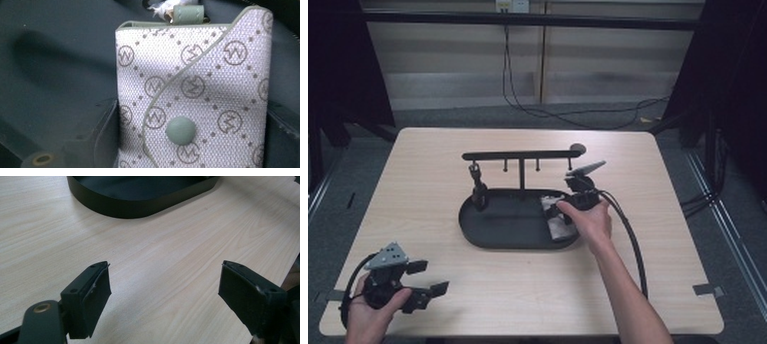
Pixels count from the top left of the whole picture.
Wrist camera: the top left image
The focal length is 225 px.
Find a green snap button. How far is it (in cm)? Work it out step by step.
Location: (180, 131)
Edge pixels: (168, 123), (193, 138)
Size in pixels = √((193 − 168)² + (138 − 123)²) = 29 px
Actual size ≈ 1.0 cm
Distance = focal length × actual size ÷ size in pixels = 225 × 1.0 ÷ 29 = 7.8 cm
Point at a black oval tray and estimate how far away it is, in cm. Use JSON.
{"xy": [25, 73], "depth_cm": 17.8}
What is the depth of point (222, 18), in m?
0.113
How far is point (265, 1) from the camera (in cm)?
9.6
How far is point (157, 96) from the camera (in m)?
0.082
